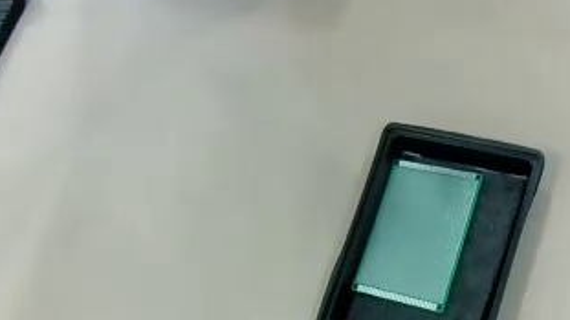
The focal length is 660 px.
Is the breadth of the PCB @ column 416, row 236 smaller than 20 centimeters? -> Yes.
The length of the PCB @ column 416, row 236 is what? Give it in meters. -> Roughly 0.115 meters.
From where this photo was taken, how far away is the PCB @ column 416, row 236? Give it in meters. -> Roughly 0.531 meters.
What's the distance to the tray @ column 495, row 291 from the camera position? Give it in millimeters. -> Roughly 489 millimeters.
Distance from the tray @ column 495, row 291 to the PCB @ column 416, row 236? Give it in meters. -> Roughly 0.082 meters.
